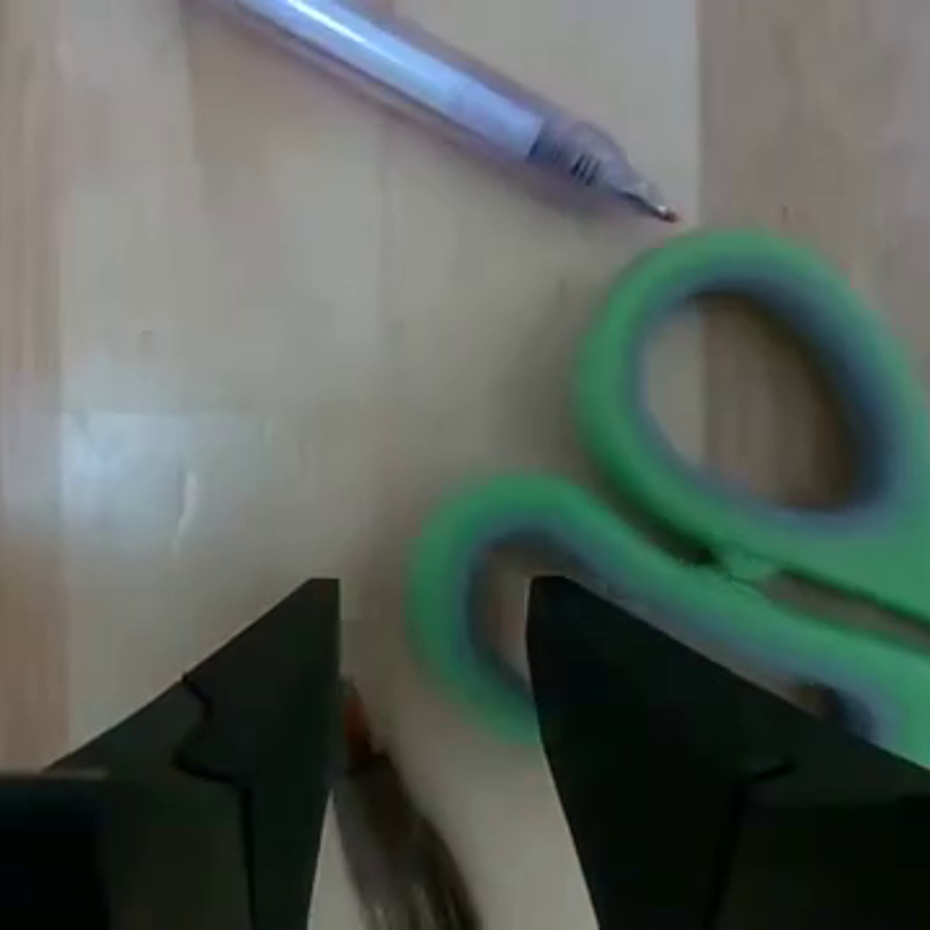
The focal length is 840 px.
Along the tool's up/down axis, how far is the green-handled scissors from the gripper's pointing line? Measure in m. up 0.013 meters
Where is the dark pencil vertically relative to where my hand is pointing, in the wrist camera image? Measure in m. down 0.024 meters
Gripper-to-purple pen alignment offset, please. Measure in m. left 0.004 meters, up 0.067 meters
